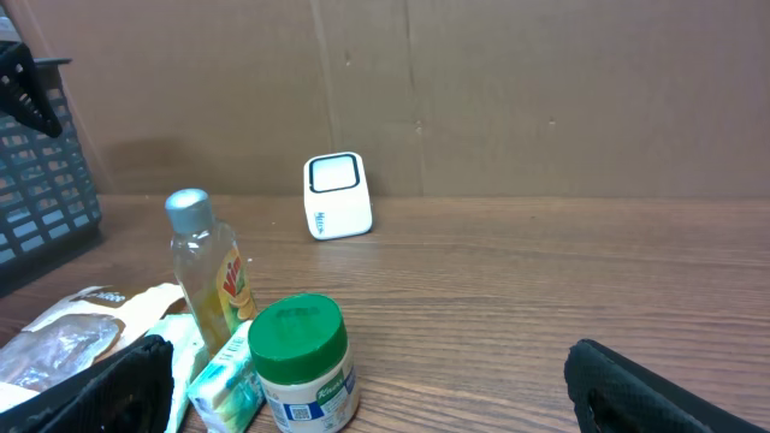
1. After a 27 cm push forward along its pointing axis, is the end effector still shy of the jar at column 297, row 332? Return a boolean.
False
2. What is the forward (approach-axis) distance from the jaw tips to the yellow bottle?
Approx. 18.9 cm
3. left/right distance from the fingertips to the yellow bottle
Left by 13.6 cm
4. How far should the hand move laterally to line up with the jar?
Left by 5.7 cm
